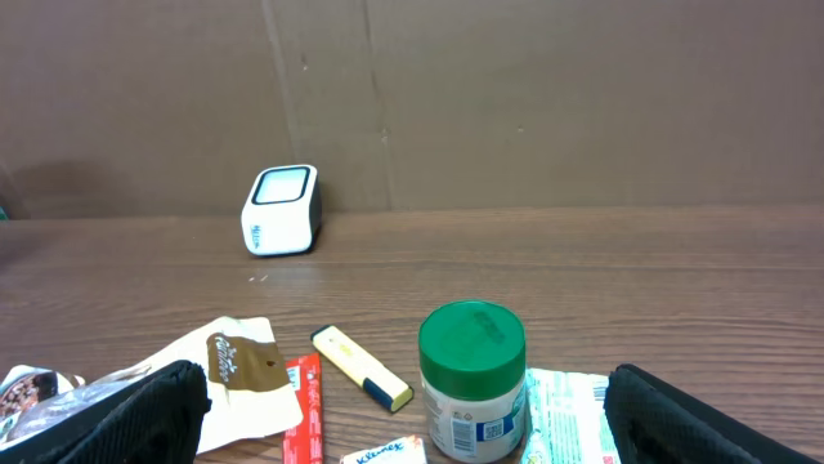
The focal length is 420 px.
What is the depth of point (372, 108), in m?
0.595
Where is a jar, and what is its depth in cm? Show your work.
Pixel: (470, 335)
Endpoints: (422, 381), (523, 381)
Size in the image = 523 − 422 = 101 px
Physical size ≈ 5.8 cm
Distance from the camera = focal length × physical size ÷ size in the image = 420 × 5.8 ÷ 101 = 24.1 cm
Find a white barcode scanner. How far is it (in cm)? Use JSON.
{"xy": [281, 210], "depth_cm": 53.2}
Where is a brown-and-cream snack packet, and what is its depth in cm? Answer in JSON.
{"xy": [233, 348], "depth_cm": 35.1}
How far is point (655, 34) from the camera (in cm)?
48.9
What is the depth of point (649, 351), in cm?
33.6
